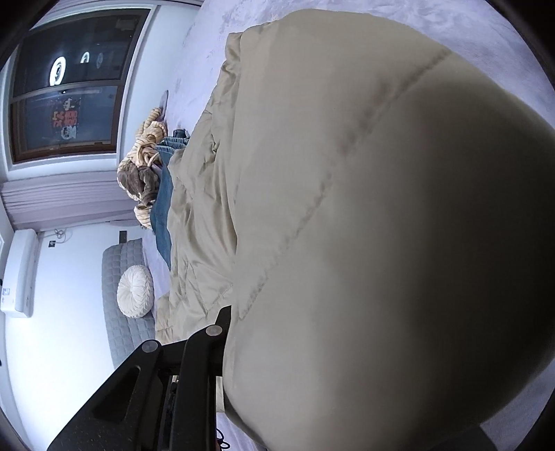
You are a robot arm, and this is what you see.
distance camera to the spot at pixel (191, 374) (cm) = 5.5
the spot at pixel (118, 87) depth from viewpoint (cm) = 103.4
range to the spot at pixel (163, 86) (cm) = 118.5
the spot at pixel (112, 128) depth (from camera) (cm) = 129.0
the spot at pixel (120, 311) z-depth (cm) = 116.7
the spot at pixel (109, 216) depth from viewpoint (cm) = 174.4
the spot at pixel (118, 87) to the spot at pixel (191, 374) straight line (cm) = 196.8
